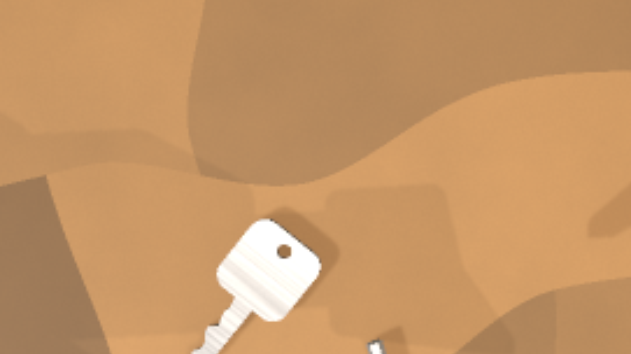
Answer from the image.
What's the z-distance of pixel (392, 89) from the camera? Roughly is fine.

It's about 21 cm away.

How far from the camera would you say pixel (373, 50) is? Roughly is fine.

Roughly 21 cm from the viewpoint.

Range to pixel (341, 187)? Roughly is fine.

22 cm.

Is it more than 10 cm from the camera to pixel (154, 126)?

Yes.

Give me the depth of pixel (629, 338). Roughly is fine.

Pixel (629, 338) sits about 21 cm away.

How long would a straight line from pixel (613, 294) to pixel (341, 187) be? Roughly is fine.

8 cm or so.

